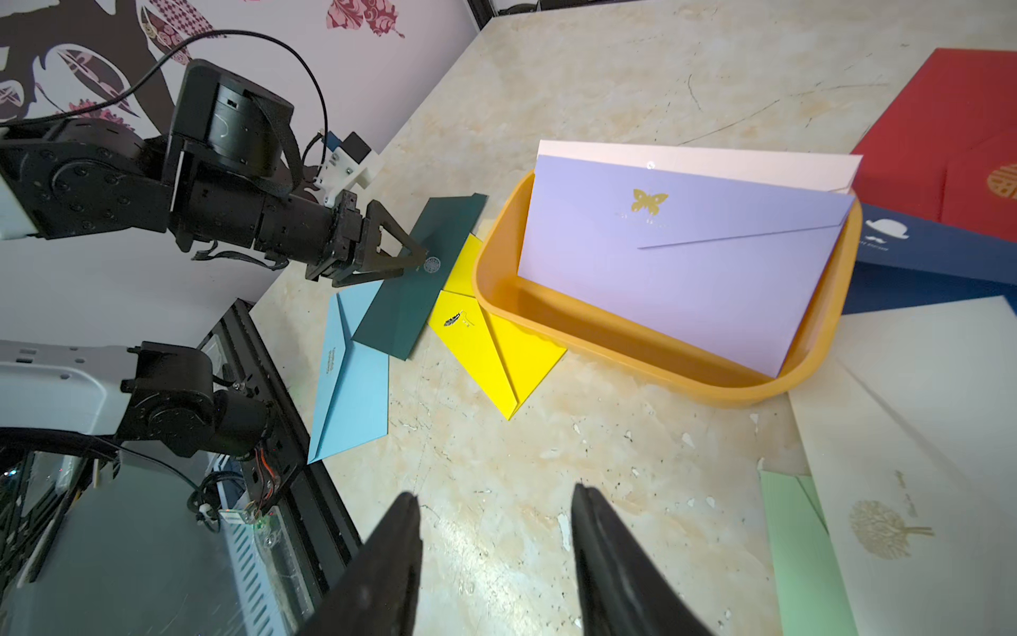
If you measured the lilac envelope located at (707, 270) with a tape, what would you get along its longest side (inches)? around 8.7 in
Depth estimate for the orange storage box located at (651, 345), please. Use inches. around 11.2 in
